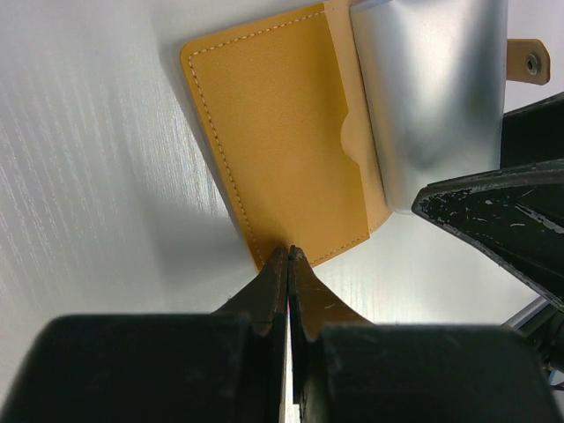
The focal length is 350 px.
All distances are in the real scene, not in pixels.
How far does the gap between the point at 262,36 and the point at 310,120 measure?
36mm

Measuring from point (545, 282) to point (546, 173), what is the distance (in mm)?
41

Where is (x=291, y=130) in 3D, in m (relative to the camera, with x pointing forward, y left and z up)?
(0.137, -0.002, 0.032)

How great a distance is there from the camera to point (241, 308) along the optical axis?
0.270 feet

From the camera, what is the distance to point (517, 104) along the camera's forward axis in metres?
0.230

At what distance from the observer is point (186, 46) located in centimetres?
11.1

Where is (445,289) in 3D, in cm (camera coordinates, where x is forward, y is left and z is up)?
(24.0, -11.2, -5.4)

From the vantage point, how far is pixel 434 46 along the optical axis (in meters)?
0.136

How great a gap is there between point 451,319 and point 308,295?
211mm

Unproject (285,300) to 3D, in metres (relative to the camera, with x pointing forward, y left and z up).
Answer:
(0.091, 0.000, -0.023)

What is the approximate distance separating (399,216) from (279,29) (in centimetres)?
11.8

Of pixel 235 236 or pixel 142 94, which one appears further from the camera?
pixel 235 236

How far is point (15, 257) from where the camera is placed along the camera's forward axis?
0.102m

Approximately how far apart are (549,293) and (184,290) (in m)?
0.132

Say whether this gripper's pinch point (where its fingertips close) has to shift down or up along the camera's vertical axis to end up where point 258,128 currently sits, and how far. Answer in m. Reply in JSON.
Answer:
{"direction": "up", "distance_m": 0.051}

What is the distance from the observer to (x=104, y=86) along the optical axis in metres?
0.104

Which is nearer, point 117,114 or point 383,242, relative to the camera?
point 117,114

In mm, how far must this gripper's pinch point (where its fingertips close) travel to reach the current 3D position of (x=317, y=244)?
17

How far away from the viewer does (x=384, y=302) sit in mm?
207

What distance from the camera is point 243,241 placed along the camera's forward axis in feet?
0.470

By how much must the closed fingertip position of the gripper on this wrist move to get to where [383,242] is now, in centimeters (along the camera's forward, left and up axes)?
(4.3, -5.3, 0.2)

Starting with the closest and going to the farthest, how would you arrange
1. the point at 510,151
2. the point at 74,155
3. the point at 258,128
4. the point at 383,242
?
the point at 74,155 < the point at 258,128 < the point at 510,151 < the point at 383,242

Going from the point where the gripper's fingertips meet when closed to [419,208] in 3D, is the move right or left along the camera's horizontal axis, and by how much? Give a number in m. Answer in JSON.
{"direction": "right", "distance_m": 0.052}

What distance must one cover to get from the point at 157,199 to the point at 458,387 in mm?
111

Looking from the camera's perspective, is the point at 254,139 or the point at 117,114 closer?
the point at 117,114

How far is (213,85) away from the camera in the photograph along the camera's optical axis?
11.8 centimetres

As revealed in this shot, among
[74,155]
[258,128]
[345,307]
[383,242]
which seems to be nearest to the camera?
[345,307]
